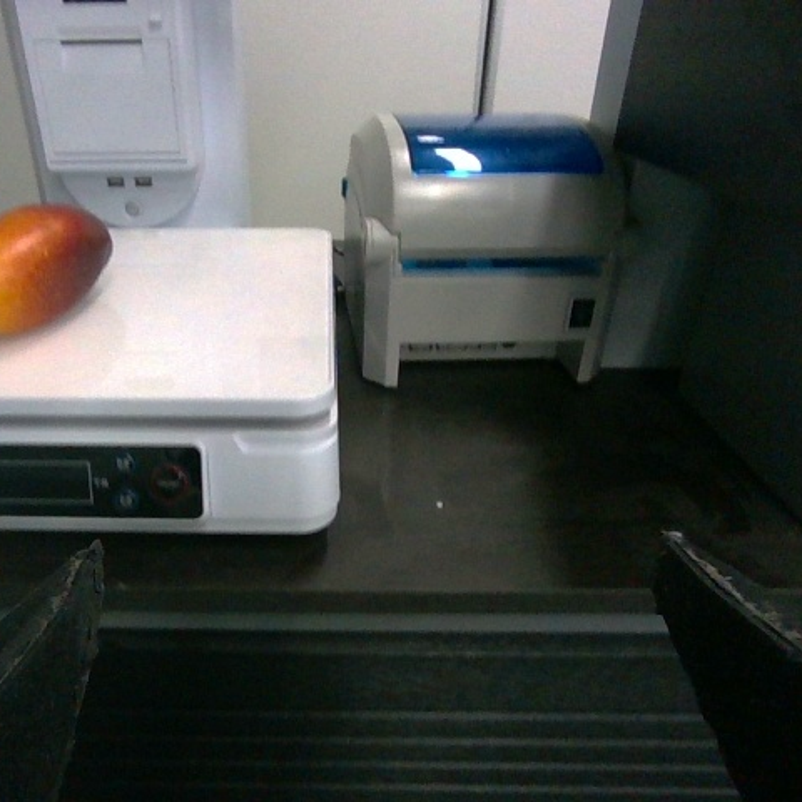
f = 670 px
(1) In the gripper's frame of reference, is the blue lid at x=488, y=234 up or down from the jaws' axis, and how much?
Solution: Down 2 inches
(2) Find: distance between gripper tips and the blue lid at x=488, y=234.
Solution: Approximately 15 inches
